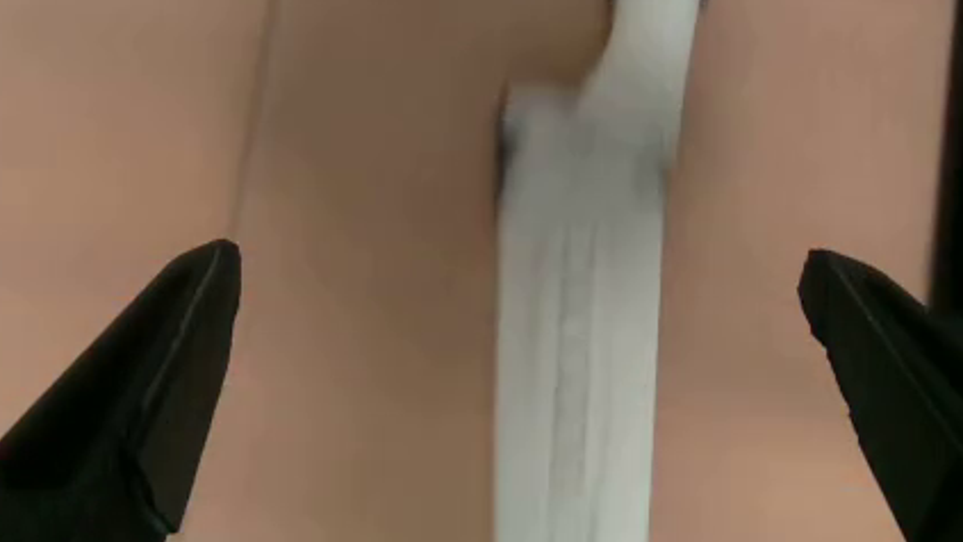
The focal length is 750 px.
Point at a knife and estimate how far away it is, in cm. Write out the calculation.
Position in the image: (588, 424)
Edges: (500, 266), (658, 283)
Apparent size = √((658 − 500)² + (283 − 266)²) = 159 px
Actual size ≈ 4.5 cm
Depth = focal length × actual size ÷ apparent size = 750 × 4.5 ÷ 159 = 21.2 cm
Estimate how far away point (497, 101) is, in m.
0.226
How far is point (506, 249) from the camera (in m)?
0.213
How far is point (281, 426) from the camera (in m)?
0.212
